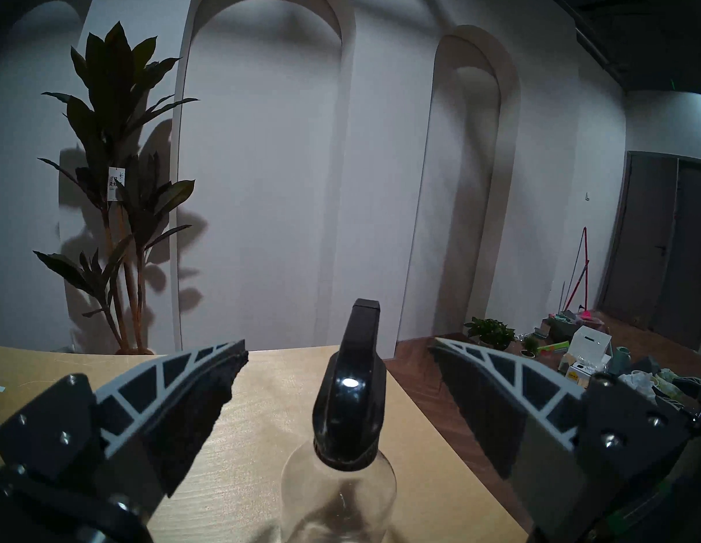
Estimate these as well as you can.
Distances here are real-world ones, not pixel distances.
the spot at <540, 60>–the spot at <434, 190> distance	1.38 m
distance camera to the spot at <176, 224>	1.32 m
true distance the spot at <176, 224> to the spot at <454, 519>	1.53 m
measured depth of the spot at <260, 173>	1.44 m
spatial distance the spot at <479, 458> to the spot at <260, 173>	1.70 m
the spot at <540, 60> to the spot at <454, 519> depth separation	1.58 m
